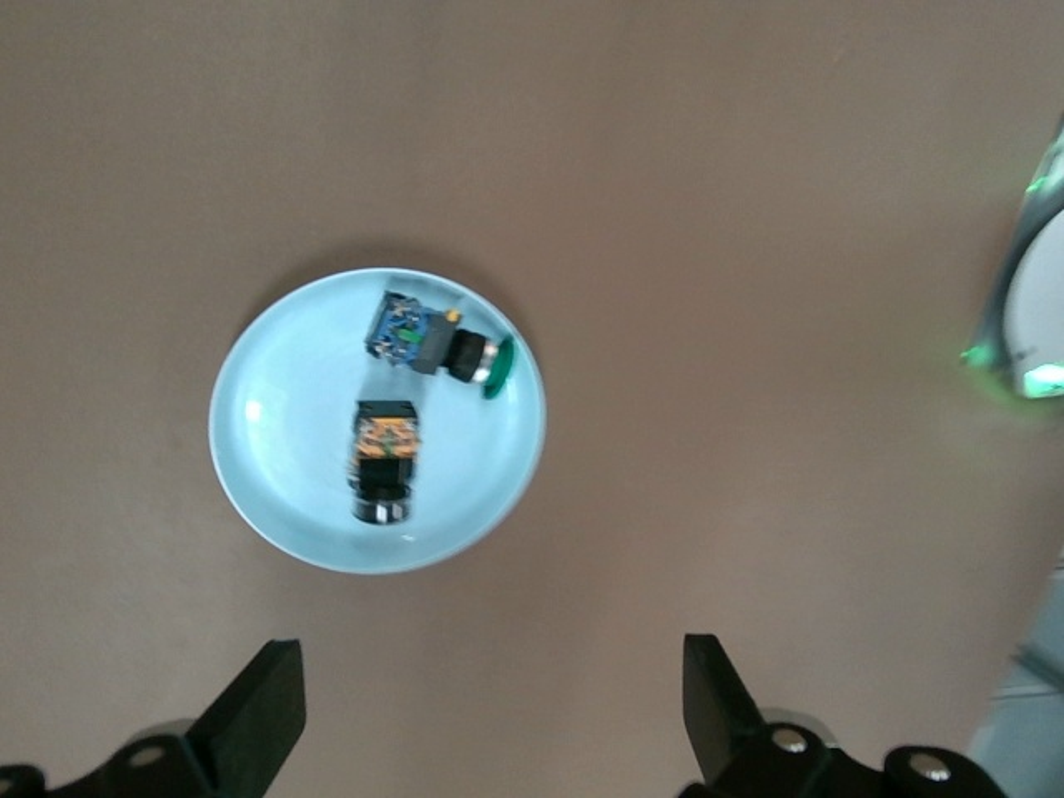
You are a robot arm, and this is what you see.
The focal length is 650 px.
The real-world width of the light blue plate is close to 0.185 meters.
